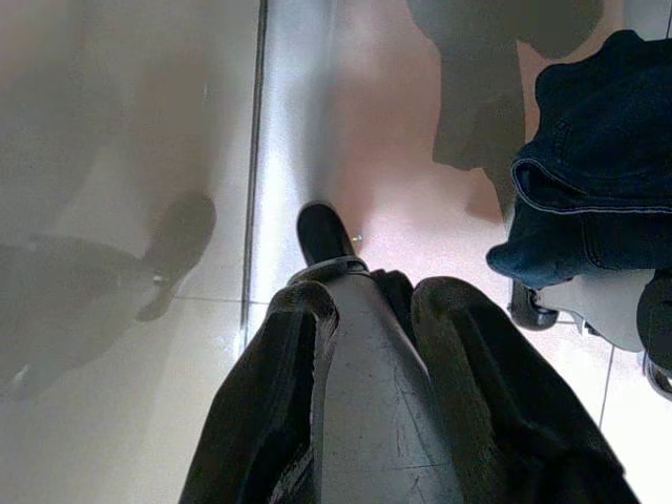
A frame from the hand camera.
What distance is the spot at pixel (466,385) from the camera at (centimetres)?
7.0cm
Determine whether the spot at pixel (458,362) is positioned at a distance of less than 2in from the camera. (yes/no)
No
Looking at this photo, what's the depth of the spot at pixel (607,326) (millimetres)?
359mm
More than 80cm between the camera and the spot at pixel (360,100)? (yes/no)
No
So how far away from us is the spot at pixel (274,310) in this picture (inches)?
3.2in
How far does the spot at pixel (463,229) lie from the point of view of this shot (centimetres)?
62.0cm
